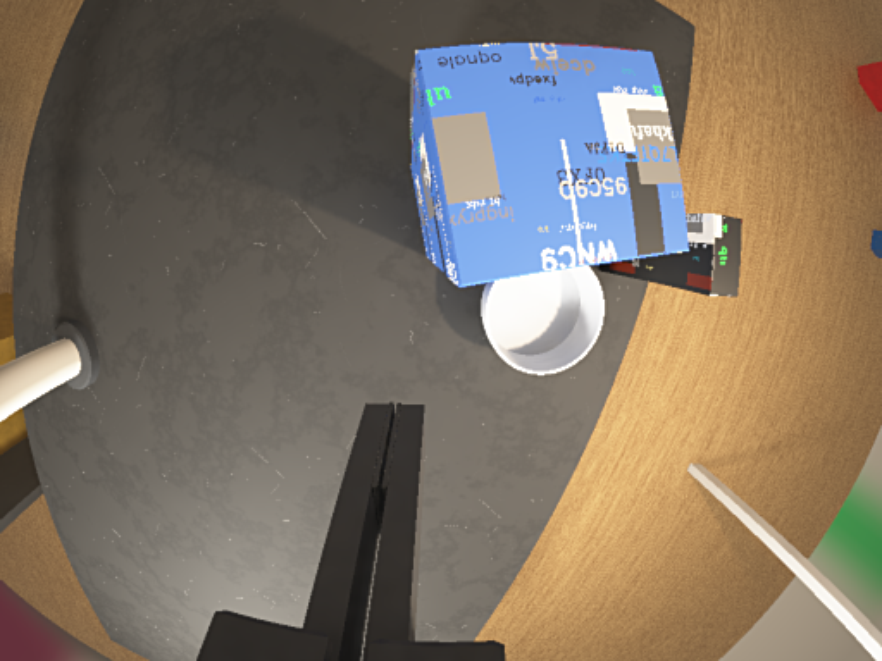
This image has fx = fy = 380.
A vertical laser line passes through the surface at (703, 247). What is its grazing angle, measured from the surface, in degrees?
1
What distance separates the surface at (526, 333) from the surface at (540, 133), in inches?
10.6
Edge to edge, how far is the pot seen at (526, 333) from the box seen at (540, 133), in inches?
0.3
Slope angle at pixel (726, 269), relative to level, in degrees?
0
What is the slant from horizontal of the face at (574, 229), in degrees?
0
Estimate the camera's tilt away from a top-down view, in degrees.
14
